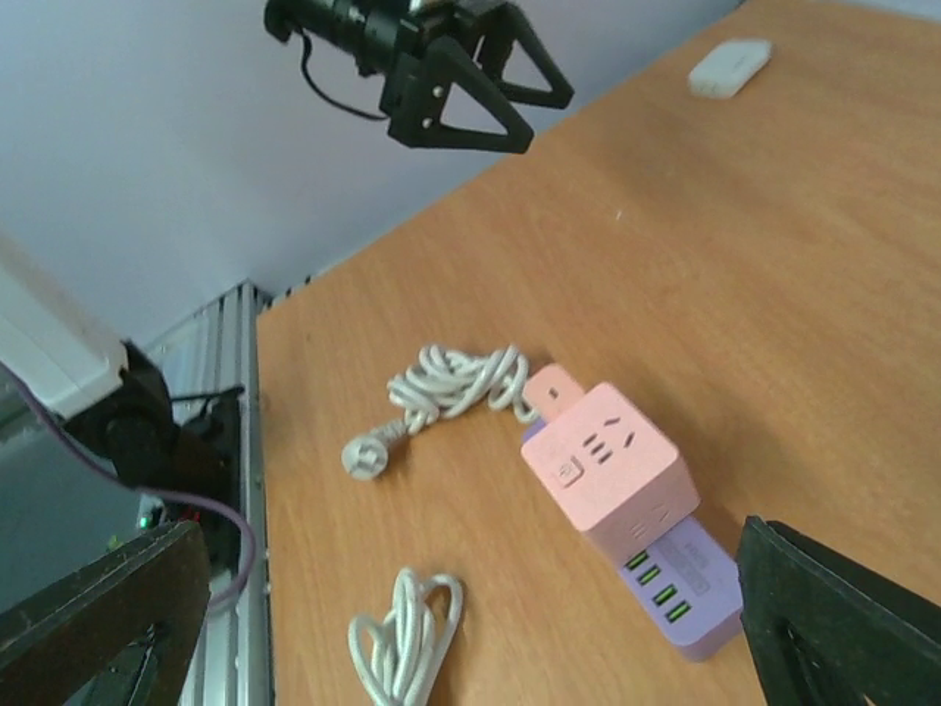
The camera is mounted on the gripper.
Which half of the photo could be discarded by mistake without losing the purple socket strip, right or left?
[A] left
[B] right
A
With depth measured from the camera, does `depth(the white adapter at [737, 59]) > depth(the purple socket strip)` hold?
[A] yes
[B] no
A
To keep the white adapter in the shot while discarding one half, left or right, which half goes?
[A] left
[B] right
A
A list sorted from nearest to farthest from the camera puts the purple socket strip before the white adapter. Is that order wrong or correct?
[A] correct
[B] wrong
A
